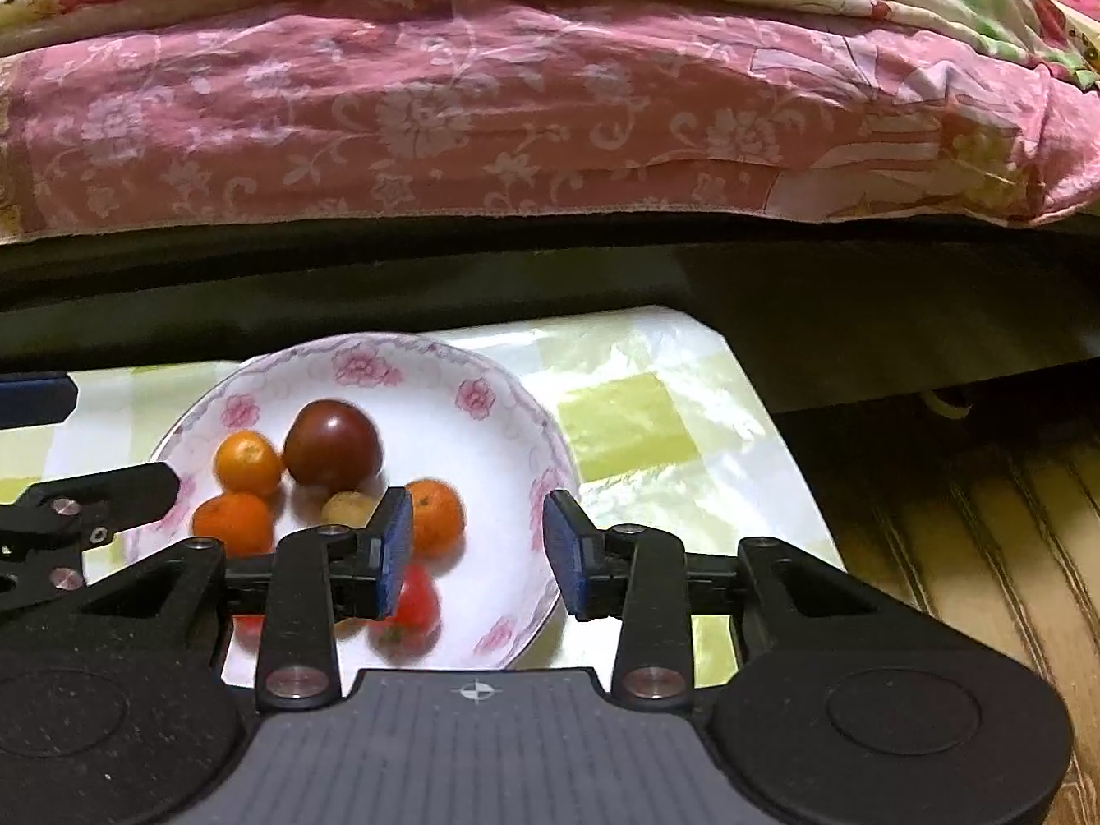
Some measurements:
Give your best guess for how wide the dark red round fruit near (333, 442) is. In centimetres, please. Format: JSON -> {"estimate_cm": 4.0}
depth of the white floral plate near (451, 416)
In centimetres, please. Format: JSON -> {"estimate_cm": 27.1}
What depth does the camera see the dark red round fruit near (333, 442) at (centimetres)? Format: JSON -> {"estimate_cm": 23.2}
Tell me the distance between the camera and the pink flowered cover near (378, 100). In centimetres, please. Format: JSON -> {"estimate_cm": 26.1}
